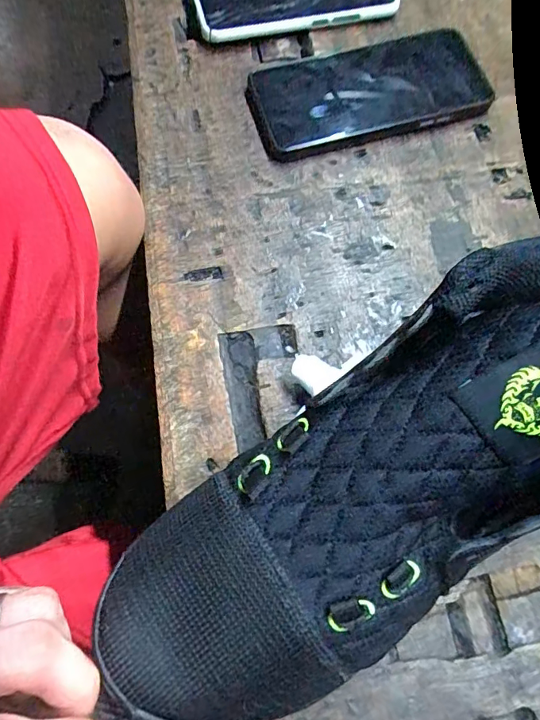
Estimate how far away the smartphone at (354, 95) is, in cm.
35.1
